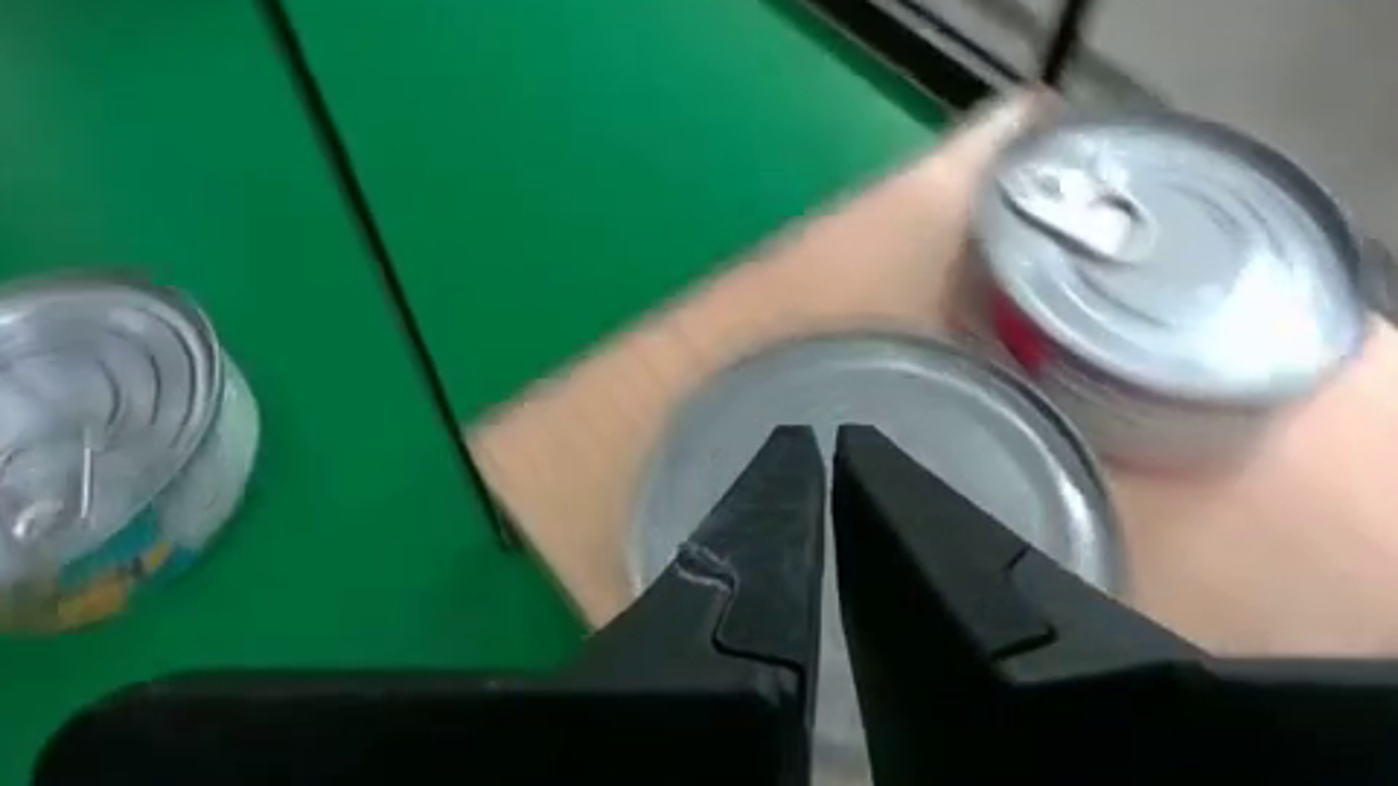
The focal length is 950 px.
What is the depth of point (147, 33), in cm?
35.5
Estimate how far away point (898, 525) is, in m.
0.079
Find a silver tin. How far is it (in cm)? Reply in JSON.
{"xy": [962, 411], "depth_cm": 17.3}
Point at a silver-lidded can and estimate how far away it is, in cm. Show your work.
Position in the image: (1169, 292)
Edges: (1028, 128), (1290, 402)
Size in pixels = sqrt((1290 - 1028)**2 + (402 - 128)**2) = 379 px
Physical size ~ 8.3 cm
Distance = focal length * physical size / size in pixels = 950 * 8.3 / 379 = 20.8 cm
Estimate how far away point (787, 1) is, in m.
0.382
